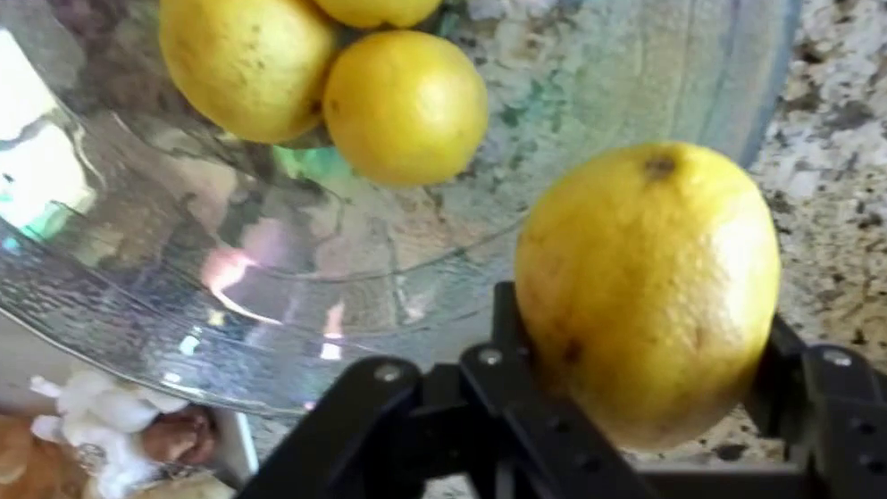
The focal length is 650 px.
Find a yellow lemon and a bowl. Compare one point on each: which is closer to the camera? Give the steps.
Yellow lemon: at (246, 29), depth ≈ 21.5 cm
Bowl: at (198, 253), depth ≈ 29.5 cm
Compare the depths: 21.5 < 29.5
Closer to the camera: yellow lemon
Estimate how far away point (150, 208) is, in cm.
29.4
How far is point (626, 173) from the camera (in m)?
0.130
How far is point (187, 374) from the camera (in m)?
0.257
